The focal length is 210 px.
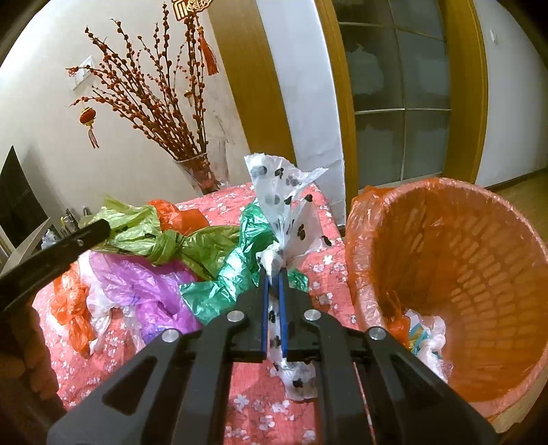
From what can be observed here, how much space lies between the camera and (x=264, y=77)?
1.917 ft

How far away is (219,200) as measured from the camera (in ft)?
1.047

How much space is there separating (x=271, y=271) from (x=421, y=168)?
1.567m

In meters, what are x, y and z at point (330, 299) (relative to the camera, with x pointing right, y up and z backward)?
(0.046, -0.061, -0.157)

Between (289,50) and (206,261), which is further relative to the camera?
(289,50)

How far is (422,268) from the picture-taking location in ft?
0.913

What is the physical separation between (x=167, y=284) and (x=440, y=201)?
32.7cm

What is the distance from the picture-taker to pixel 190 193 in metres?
0.891

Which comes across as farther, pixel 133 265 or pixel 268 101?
pixel 268 101

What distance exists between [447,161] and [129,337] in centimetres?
180.9

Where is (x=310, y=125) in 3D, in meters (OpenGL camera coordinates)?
(0.142, 0.368, -0.718)

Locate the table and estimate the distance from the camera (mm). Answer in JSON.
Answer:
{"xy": [247, 403], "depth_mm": 105}

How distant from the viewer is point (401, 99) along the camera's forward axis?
883mm

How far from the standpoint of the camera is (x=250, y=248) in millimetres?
174

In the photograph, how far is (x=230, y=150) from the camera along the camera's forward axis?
0.767 m

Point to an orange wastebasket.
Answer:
(480, 274)

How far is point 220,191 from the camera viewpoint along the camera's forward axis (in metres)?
0.341

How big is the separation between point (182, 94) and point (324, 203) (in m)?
0.671
